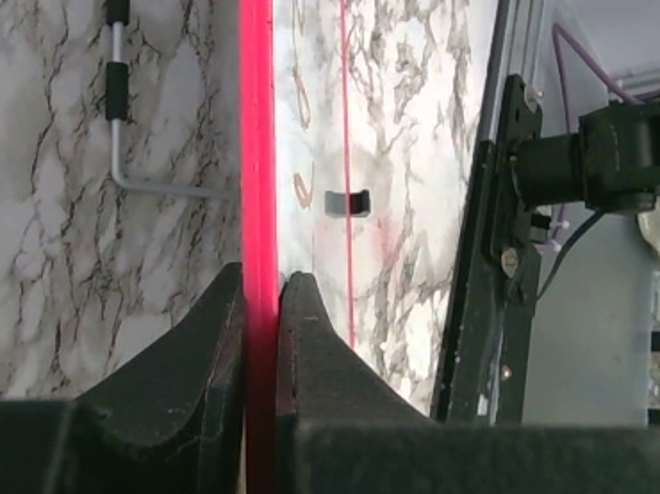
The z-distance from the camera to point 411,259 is 51.7 centimetres.
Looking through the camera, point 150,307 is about 32.7 centimetres away.
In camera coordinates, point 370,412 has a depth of 8.3 centimetres.
